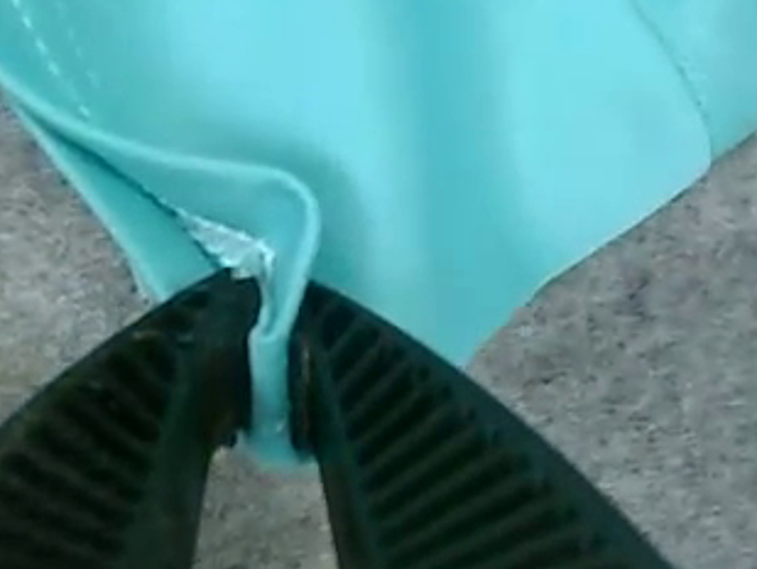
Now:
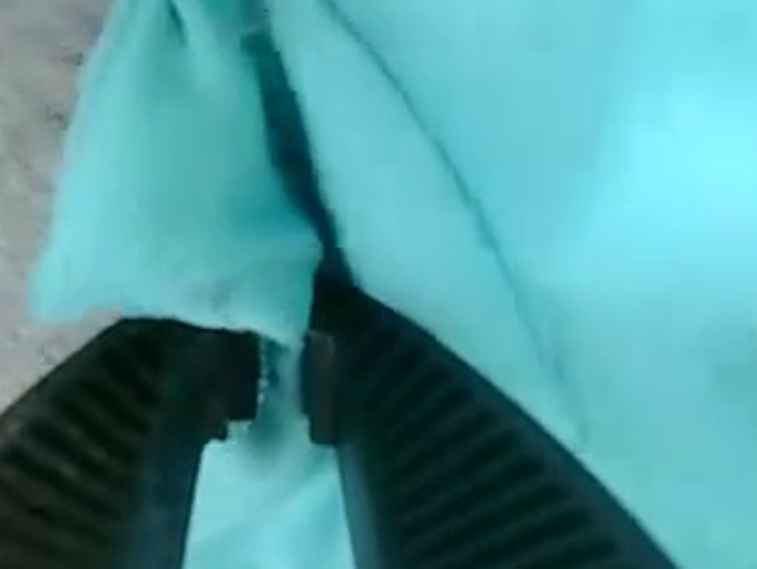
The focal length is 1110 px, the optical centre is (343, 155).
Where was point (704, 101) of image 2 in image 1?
out of view
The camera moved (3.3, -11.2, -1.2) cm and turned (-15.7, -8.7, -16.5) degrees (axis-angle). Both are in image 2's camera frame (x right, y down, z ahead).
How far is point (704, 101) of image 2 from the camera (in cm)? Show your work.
Same point in image 1: out of view, so can't triangulate
Depth by eye ≈ 11.8 cm
